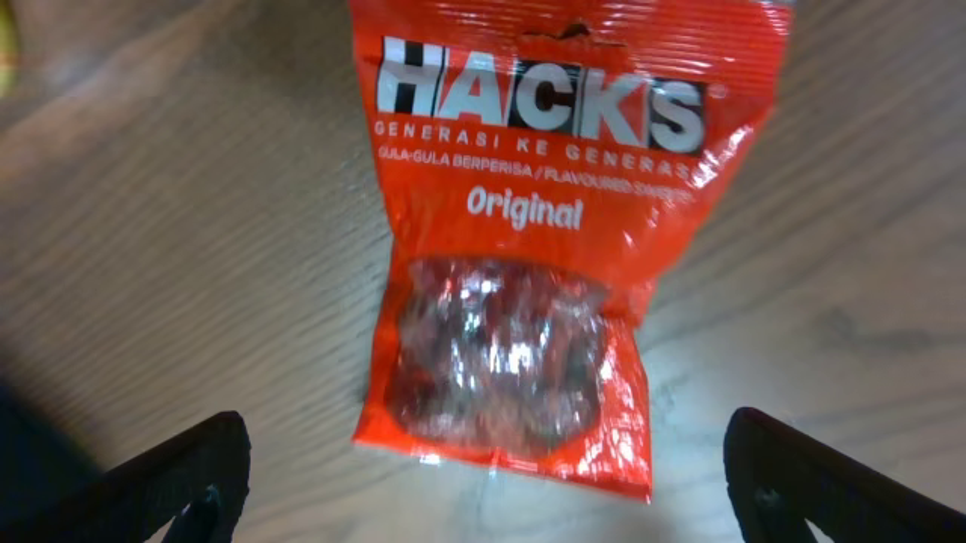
What depth does the camera see the red snack bag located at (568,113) at? Reply in plain English.
=> From the lens, the red snack bag is about 12.9 centimetres away.
Align with the red snack bag: left or right? Reply in plain English.
=> For alignment with the red snack bag, the direction of travel is right.
Determine, in the wrist camera frame, whether the TCP must shift up or down to point straight at the red snack bag. Reply in plain English.
=> In the wrist camera frame, the gripper points at the red snack bag by going up.
